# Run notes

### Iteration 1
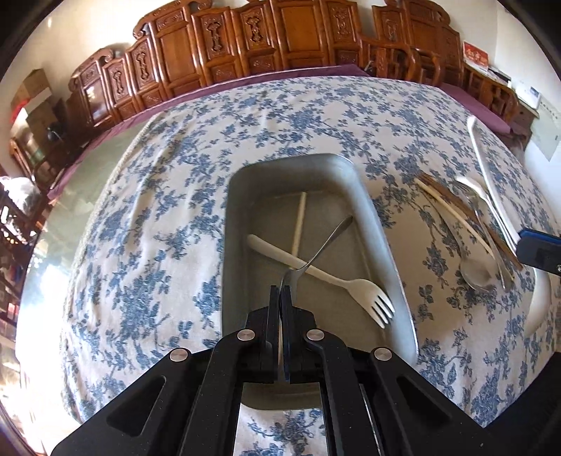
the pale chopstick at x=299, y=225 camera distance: 223 millimetres
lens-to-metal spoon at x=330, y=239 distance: 210 millimetres

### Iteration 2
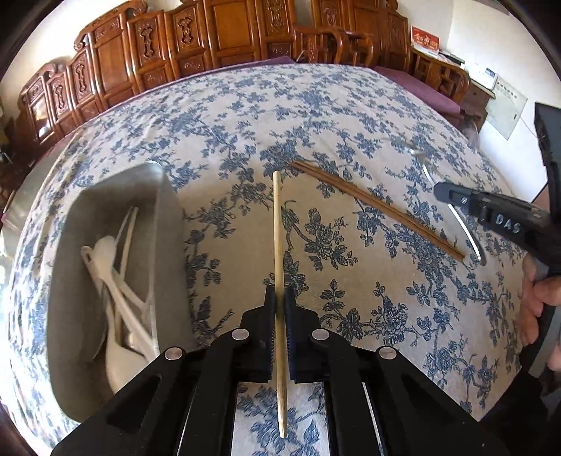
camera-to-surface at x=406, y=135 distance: 271 millimetres
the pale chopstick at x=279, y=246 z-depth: 144 millimetres
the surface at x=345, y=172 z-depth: 220 millimetres

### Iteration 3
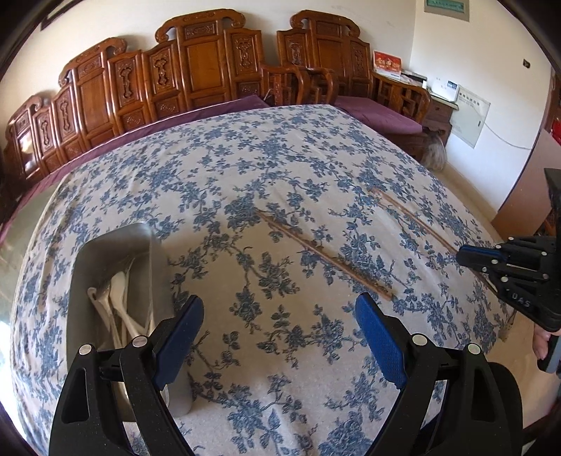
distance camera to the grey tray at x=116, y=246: 219 millimetres
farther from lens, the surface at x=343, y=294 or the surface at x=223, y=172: the surface at x=223, y=172
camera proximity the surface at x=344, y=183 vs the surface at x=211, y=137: the surface at x=344, y=183
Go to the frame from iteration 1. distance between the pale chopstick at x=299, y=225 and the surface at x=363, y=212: 67 millimetres
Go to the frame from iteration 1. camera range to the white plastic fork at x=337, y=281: 186 millimetres
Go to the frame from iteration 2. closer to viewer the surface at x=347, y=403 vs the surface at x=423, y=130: the surface at x=347, y=403
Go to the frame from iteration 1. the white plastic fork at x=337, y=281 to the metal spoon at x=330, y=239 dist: 45 millimetres
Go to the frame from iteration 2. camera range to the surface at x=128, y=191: 173 millimetres
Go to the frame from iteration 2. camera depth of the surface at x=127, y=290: 142 millimetres
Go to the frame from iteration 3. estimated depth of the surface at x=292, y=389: 159 millimetres
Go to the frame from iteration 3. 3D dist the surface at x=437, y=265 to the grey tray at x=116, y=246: 432 millimetres
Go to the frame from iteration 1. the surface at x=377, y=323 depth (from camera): 158 millimetres
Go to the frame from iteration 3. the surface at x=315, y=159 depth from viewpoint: 394 millimetres
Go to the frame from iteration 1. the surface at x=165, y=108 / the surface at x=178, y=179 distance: 949 millimetres
